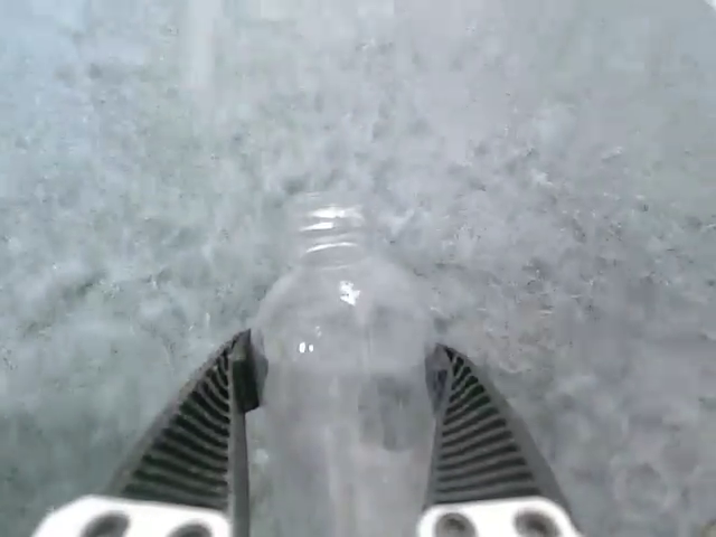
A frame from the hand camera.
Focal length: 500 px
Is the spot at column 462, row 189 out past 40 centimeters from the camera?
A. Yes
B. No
B
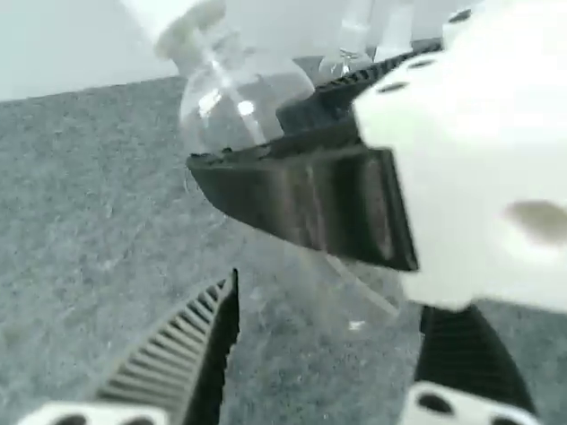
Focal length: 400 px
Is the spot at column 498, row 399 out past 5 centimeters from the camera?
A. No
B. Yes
B
